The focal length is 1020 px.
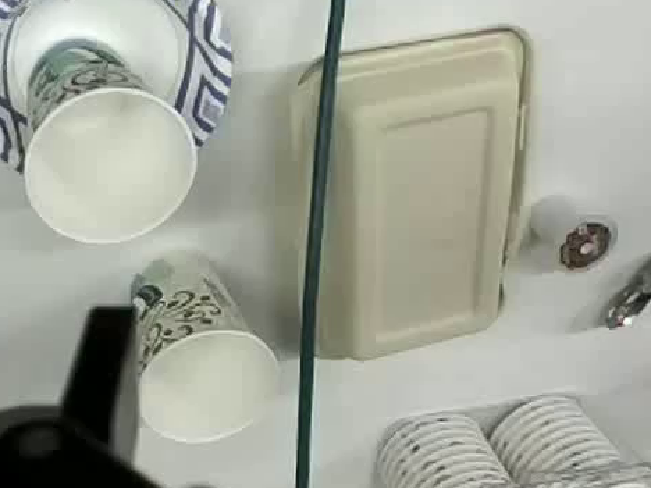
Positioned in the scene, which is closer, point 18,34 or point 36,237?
point 18,34

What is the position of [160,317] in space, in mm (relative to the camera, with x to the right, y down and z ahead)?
(-101, 45, 617)

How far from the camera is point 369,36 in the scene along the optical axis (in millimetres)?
643

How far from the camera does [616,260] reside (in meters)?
0.827

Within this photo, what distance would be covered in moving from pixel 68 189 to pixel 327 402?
361 millimetres

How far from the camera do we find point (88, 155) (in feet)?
1.699

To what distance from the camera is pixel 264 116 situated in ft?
2.142

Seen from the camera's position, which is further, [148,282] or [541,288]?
[541,288]

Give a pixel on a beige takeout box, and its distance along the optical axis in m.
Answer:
(427, 212), 0.646 m

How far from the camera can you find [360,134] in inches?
23.41

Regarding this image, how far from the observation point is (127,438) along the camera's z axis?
0.461ft

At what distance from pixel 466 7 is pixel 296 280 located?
220 millimetres

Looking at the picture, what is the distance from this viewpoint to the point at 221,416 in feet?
2.092

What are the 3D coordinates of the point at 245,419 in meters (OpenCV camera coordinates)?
(-0.051, 0.111, 0.644)

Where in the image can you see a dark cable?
(328,88)

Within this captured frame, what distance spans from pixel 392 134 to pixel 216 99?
10.5 cm

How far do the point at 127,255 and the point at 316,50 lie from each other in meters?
0.183

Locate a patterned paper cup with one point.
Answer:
(206, 384)

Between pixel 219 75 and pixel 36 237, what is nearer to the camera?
pixel 219 75

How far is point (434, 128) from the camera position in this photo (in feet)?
2.018
